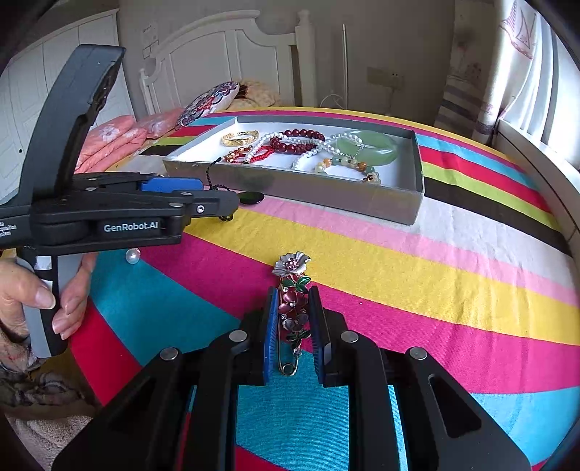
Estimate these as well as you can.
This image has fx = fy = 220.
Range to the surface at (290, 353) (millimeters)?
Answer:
109 mm.
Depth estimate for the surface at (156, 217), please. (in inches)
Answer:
3.6 in.
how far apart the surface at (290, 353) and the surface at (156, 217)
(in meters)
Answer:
0.096 m.
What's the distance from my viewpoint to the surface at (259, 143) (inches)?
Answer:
10.6 in.
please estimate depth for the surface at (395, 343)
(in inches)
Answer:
4.2 in.
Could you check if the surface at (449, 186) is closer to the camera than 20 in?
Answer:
Yes.
